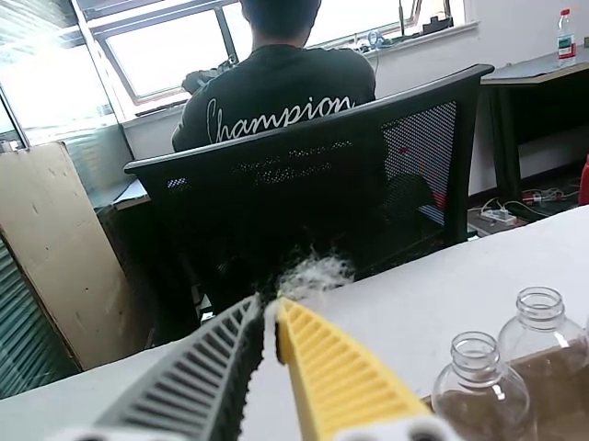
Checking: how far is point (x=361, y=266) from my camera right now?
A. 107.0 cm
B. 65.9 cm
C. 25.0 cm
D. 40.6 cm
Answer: B
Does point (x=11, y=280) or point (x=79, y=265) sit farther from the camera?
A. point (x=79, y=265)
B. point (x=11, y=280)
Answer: A
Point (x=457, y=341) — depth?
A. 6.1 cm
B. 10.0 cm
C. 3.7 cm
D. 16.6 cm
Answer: D
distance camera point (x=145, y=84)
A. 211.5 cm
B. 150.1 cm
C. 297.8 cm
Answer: A
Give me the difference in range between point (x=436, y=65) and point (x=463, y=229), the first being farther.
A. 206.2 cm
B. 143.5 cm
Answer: B
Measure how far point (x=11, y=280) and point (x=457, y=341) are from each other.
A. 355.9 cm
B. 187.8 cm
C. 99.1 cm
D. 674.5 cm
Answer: C
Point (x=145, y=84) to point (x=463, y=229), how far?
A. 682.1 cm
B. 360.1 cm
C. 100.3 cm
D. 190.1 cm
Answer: D
